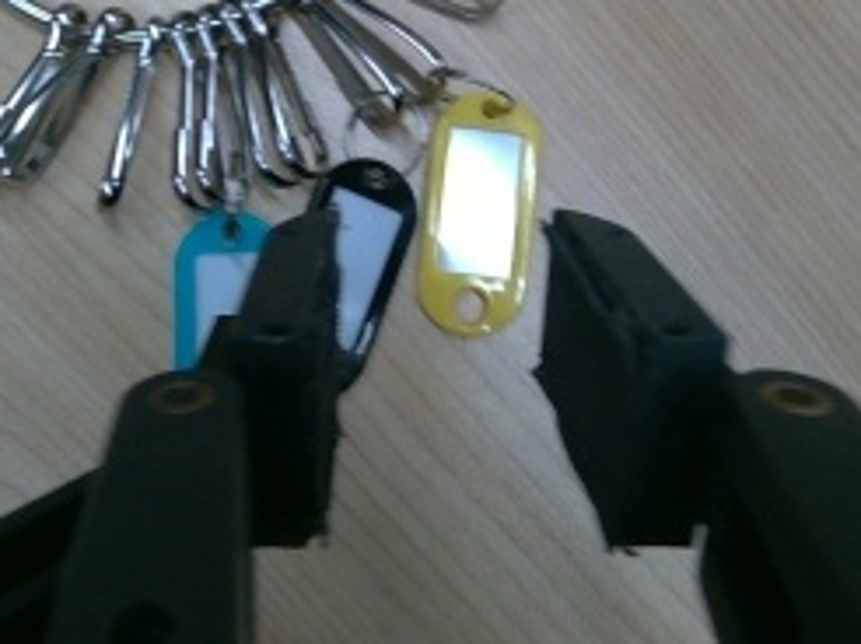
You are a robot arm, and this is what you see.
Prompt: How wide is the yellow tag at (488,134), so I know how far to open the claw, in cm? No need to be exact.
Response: Somewhere near 2 centimeters.

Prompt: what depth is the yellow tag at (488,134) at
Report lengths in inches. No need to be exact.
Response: Estimated at 6 inches.

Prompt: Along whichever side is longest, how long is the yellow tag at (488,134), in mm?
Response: It's about 47 millimeters long.

